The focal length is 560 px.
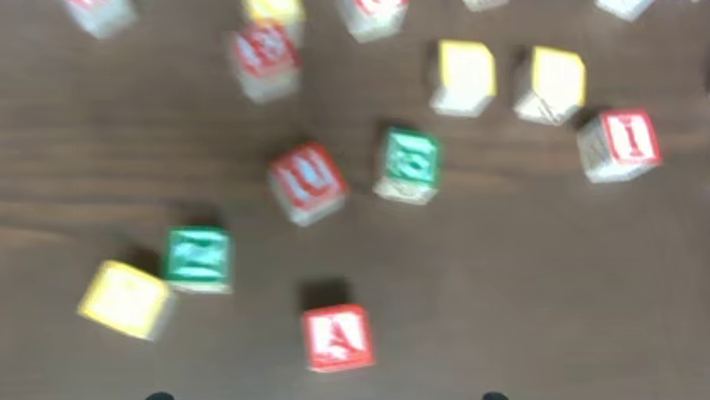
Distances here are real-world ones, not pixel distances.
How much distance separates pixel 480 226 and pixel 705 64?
0.693ft

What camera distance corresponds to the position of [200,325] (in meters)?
0.299

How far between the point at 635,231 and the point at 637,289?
0.122 ft

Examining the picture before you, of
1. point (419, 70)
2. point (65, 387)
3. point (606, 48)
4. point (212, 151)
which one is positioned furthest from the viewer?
point (606, 48)

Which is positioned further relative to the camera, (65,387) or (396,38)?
(396,38)

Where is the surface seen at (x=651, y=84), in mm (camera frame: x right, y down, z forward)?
(201, -78, 393)

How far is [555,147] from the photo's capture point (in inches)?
14.43

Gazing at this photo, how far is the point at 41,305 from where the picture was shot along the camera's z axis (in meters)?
0.289

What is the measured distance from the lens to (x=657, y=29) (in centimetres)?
40.8

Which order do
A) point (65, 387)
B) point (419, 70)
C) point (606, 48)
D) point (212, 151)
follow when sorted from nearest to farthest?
1. point (65, 387)
2. point (212, 151)
3. point (419, 70)
4. point (606, 48)

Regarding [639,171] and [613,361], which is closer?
[613,361]

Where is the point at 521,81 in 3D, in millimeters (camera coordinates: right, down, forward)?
(105, -75, 364)

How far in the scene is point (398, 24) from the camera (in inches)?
14.79

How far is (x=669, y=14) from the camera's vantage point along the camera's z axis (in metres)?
0.413

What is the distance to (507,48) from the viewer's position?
384 millimetres

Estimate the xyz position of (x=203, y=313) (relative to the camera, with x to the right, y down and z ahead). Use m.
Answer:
(-0.084, 0.063, 0.301)

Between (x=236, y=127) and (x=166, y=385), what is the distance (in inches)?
6.07

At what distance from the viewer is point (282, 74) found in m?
0.330

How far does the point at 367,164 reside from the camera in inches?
13.48

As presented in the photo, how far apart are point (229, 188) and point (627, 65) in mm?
282

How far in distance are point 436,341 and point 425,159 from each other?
103 mm

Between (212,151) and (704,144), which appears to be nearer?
(212,151)

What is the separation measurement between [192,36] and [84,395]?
221mm
